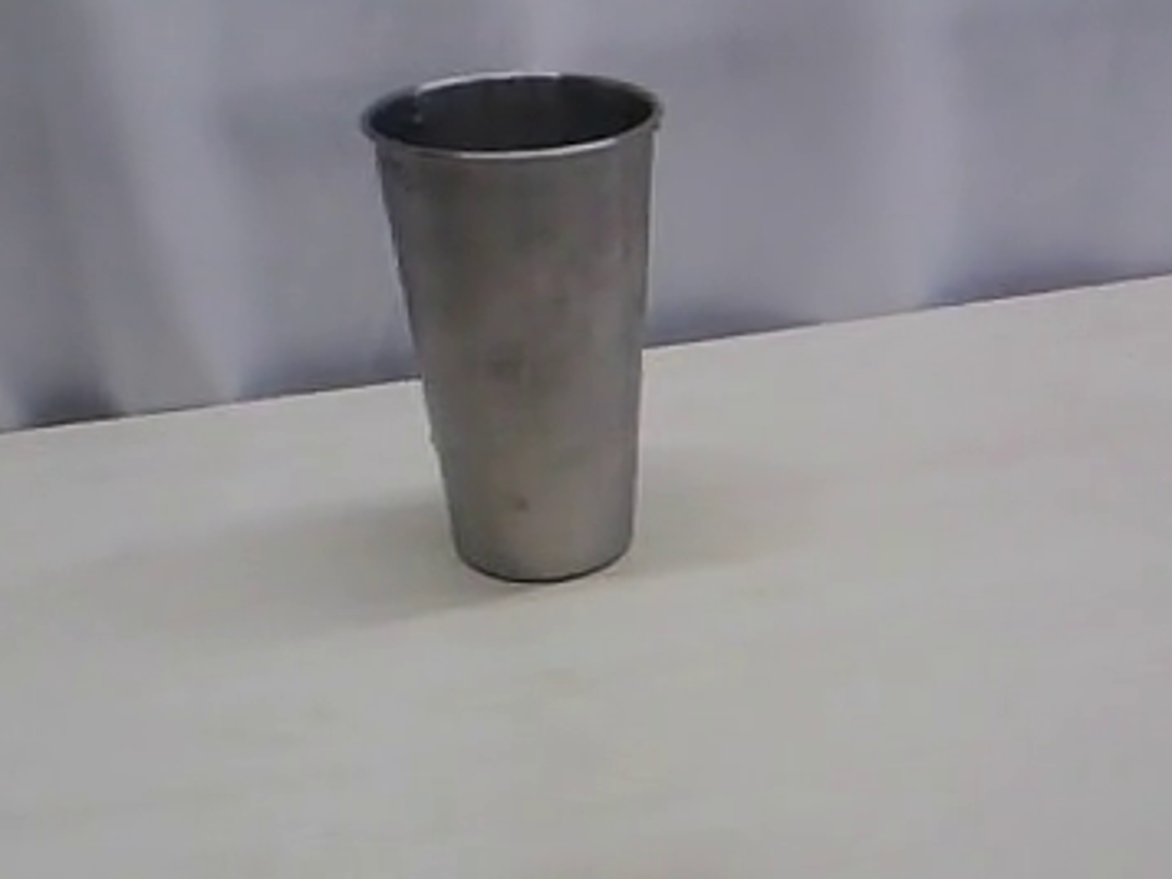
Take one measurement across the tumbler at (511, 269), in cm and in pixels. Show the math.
Physical size ≈ 15.8 cm
Edge pixels: (511, 77), (511, 581)
Size in pixels = 581 - 77 = 504 px
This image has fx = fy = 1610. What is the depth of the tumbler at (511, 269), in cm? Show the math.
Distance from the camera = focal length × physical size / size in pixels = 1610 × 15.8 / 504 = 50.5 cm
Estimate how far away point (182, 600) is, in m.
0.528
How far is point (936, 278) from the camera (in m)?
0.730
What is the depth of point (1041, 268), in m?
0.741
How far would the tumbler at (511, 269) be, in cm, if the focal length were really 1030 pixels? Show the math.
Distance from the camera = focal length × physical size / size in pixels = 1030 × 15.8 / 504 = 32.3 cm
